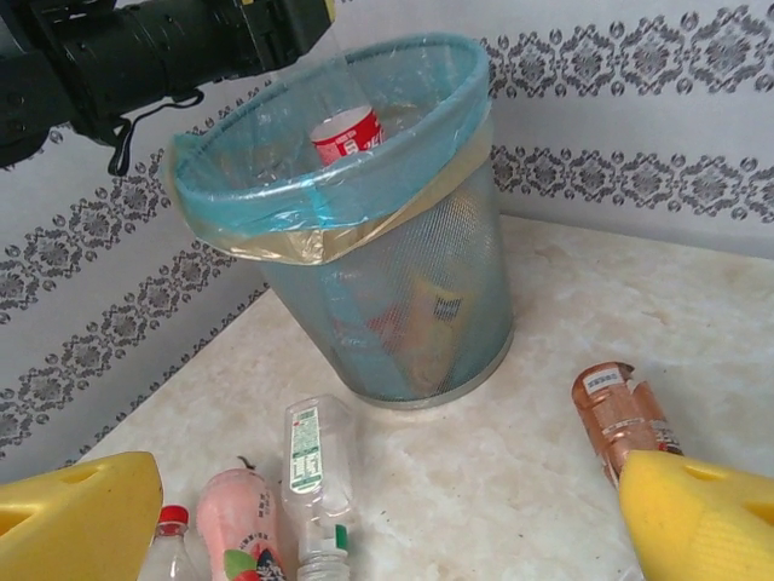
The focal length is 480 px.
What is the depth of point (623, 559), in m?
0.336
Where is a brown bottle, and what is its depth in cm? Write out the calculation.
Position in the image: (617, 412)
Edges: (588, 434), (656, 400)
Size in the image = √((656 − 588)² + (434 − 400)²) = 76 px
Actual size ≈ 5.7 cm
Distance = focal length × actual size / size in the image = 480 × 5.7 / 76 = 36.0 cm
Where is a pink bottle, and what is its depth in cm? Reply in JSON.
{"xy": [242, 539], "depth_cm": 37.8}
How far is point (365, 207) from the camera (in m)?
0.310
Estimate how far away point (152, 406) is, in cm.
62.7
